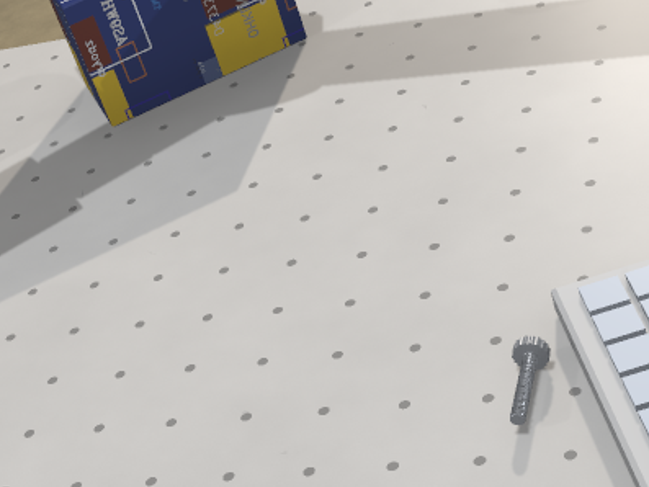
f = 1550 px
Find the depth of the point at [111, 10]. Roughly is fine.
about 32 inches
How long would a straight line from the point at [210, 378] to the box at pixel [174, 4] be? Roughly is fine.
about 10 inches
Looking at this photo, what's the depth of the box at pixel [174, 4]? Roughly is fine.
about 33 inches
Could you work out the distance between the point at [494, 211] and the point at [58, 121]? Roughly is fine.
about 12 inches
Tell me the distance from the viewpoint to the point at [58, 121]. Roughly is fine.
about 35 inches
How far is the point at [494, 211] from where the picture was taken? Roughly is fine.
about 27 inches
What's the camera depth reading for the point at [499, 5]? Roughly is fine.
about 33 inches
